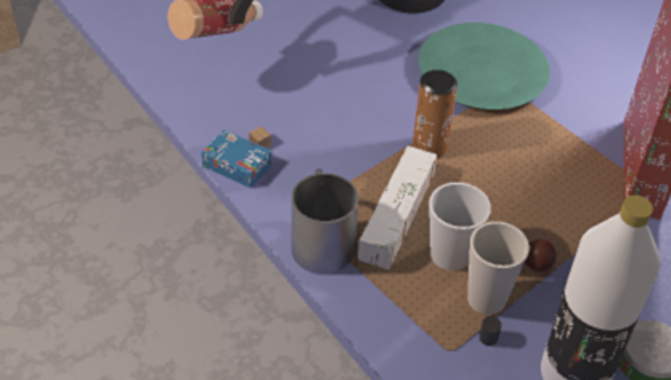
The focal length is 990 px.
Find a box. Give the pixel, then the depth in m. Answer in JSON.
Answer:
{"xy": [397, 207], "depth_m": 1.329}

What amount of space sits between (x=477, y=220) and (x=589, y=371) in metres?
0.258

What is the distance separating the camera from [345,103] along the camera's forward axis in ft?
5.008

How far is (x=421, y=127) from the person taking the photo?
1.408m

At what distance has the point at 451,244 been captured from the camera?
1.261 metres

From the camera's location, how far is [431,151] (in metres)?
1.433

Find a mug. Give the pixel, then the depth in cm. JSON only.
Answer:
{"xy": [323, 238], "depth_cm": 124.9}

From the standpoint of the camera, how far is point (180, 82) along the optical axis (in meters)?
1.545

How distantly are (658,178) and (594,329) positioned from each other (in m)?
0.340

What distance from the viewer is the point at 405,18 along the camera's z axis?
5.492 ft

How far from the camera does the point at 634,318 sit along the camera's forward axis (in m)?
1.068

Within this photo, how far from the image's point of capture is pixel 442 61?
158.8 cm

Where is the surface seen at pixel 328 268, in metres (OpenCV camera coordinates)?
(-0.008, 0.102, 1.296)

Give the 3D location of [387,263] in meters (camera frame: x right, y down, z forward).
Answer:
(0.069, 0.097, 1.301)

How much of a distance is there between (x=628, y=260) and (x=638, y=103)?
18.83 inches

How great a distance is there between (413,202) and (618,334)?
360mm
